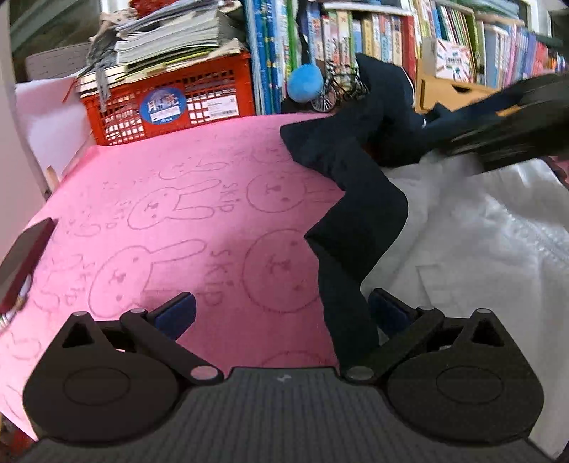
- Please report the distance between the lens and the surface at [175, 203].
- It's about 25.3 centimeters away.
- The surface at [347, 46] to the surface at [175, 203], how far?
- It comes to 46.2 centimeters.
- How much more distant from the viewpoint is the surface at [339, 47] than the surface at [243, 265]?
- About 25.7 centimeters.
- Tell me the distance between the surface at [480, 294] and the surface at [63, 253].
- 35.4 centimeters or so.
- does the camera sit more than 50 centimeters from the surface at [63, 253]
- no
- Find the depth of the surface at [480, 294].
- It's roughly 12.2 centimeters from the lens.
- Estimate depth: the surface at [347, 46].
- The depth is 43.8 centimeters.
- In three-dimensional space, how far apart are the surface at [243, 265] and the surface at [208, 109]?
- The distance is about 39.2 centimeters.
